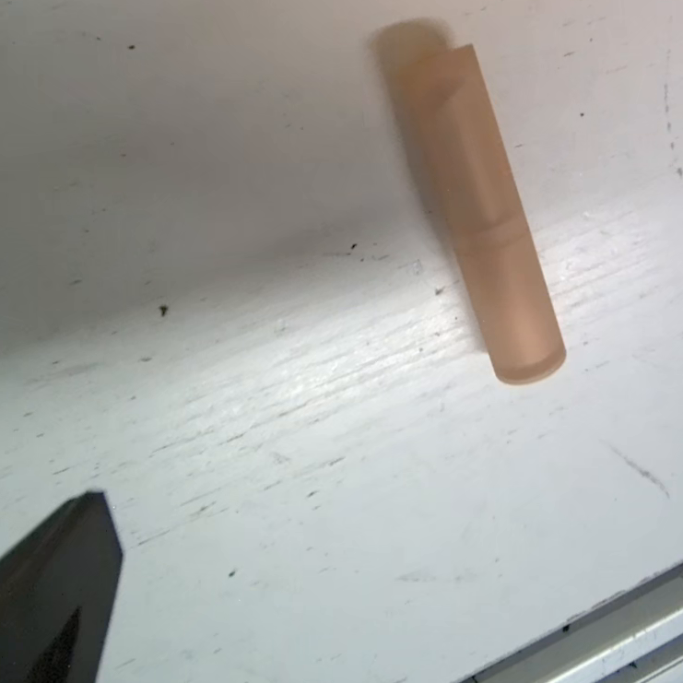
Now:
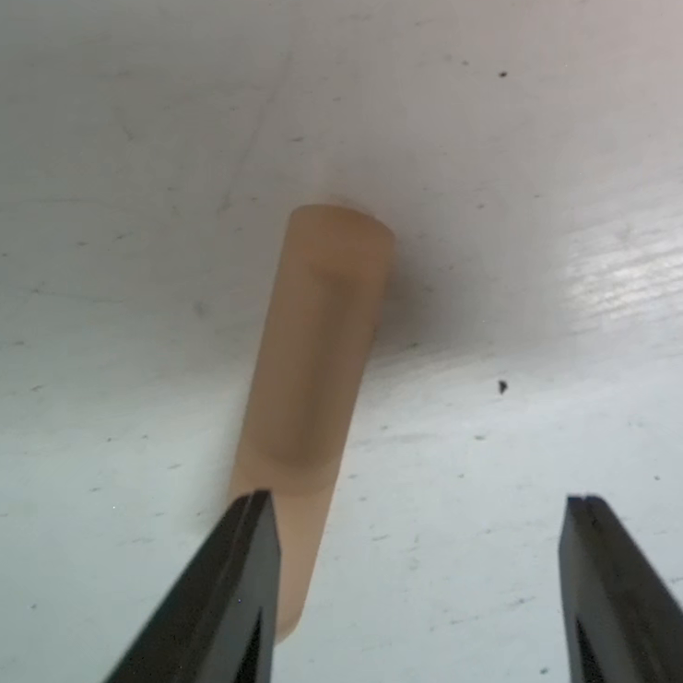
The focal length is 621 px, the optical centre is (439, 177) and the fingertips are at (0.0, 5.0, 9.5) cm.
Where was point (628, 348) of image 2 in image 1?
[265, 265]
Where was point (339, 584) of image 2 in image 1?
[23, 523]
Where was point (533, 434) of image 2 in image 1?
[194, 350]
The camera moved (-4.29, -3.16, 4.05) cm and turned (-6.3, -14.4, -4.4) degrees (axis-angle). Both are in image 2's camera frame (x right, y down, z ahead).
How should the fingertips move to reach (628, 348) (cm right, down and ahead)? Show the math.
In image 1: (265, 265)
Lens distortion: small
With the camera's turn undone = (265, 265) rotated by (6.3, 14.4, 4.4) degrees = (423, 187)
Parallax in x = 423 - 628 = -205 px
Pixels from centre = 423 - 439 = -16 px
Depth = (focal length * move right - pixels from centre * move ahead) / parallax = (621 * (-4.29) - (-16) * 4.05) / (-205) = (-2664.09 - (-64.8)) / (-205) = -2599.29 / (-205) = 12.7 cm
Right of the camera: about 3.9 cm
Down from the camera: about 3.3 cm
Offset = (right, down, depth) - fingertips = (3.9, 3.3, 12.7) - (0.0, 5.0, 9.5) = (3.9, -1.7, 3.2) cm
Would closing now pinch that exact spot? no
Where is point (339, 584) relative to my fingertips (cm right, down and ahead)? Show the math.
In image 1: (23, 523)
Lens distortion: small
With the camera's turn undone = (23, 523) rotated by (6.3, 14.4, 4.4) degrees = (215, 382)
Parallax in y = 382 - 584 = -202 px
Pixels from centre = 382 - 177 = 205 px
Depth = (focal length * move down - pixels from centre * move ahead) / parallax = (621 * (-3.16) - 205 * 4.05) / (-202) = (-1962.36 - 830.25) / (-202) = -2792.61 / (-202) = 13.8 cm
Right of the camera: about -2.2 cm
Down from the camera: about 8.5 cm
Offset = (right, down, depth) - fingertips = (-2.2, 8.5, 13.8) - (0.0, 5.0, 9.5) = (-2.2, 3.5, 4.3) cm
Would closing now pinch that exact spot? no
